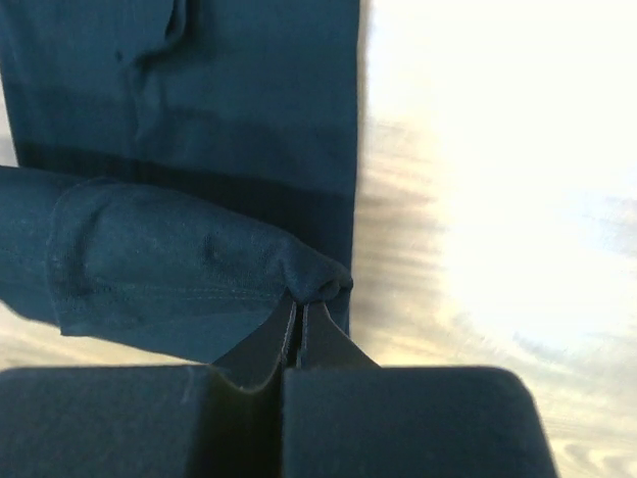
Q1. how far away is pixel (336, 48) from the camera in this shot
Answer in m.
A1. I'd estimate 0.195 metres.

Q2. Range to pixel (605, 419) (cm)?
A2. Roughly 22.8 centimetres from the viewpoint.

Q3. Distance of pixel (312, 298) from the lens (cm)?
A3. Pixel (312, 298) sits about 13.1 centimetres away.

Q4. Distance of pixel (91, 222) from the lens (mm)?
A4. Estimated at 173 millimetres.

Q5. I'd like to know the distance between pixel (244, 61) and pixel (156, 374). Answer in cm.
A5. Best guess: 20.4 centimetres.

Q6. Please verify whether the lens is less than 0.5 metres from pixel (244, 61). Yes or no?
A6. yes

